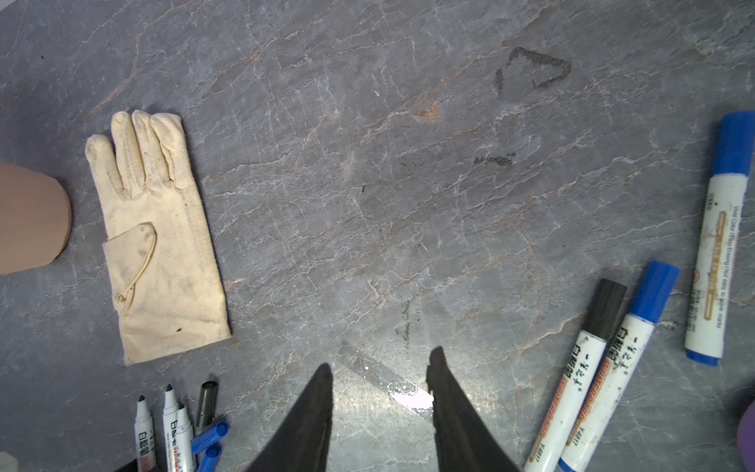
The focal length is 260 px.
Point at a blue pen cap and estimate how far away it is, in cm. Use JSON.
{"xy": [662, 274], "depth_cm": 15.6}
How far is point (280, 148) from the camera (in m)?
0.243
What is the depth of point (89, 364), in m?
0.305
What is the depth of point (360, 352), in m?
0.217
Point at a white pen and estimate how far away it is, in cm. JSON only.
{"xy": [142, 423], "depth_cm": 27.5}
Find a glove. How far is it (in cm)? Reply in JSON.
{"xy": [169, 297], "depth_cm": 26.8}
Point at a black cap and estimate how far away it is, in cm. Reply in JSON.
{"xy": [601, 323], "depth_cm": 16.4}
